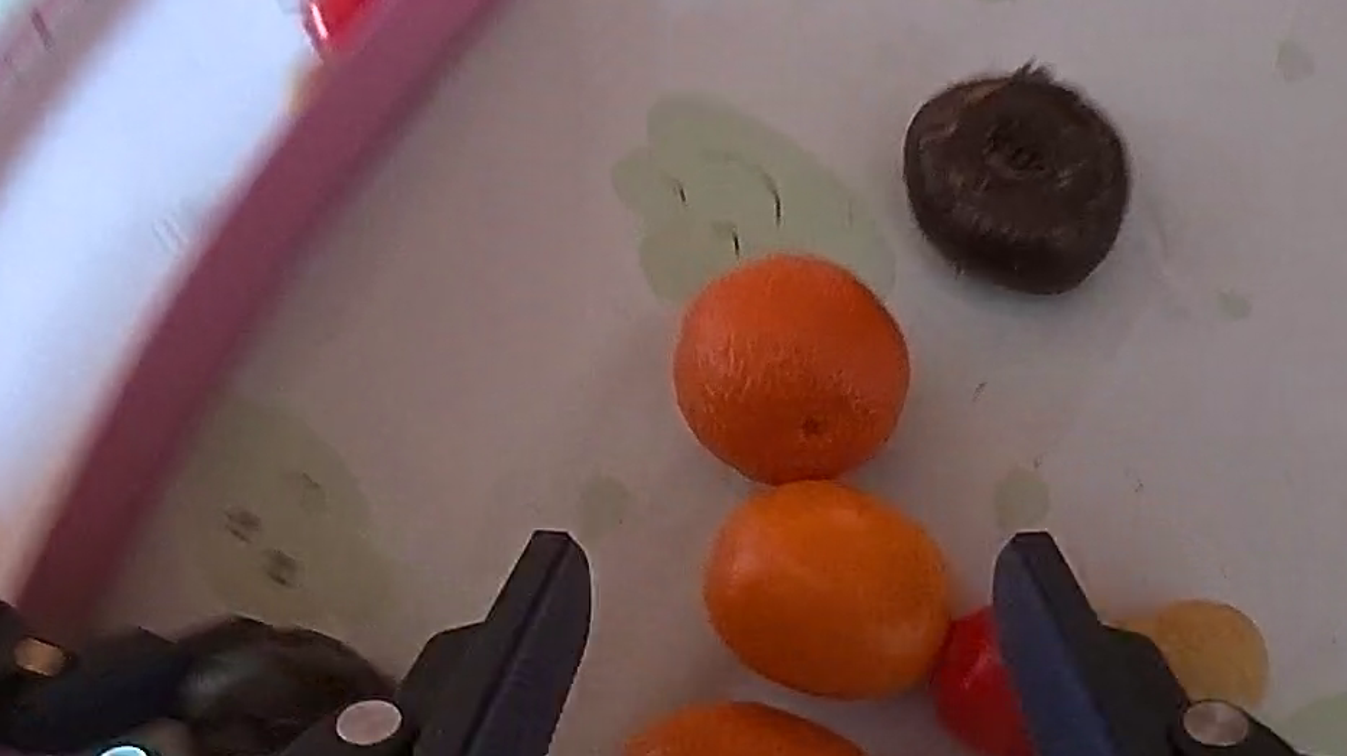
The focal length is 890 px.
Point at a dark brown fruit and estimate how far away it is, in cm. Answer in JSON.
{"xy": [1012, 168], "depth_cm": 16.1}
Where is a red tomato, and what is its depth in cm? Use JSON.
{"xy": [972, 688], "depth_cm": 12.6}
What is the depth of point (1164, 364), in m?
0.165
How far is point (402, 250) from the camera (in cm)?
19.3
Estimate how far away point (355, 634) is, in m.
0.156
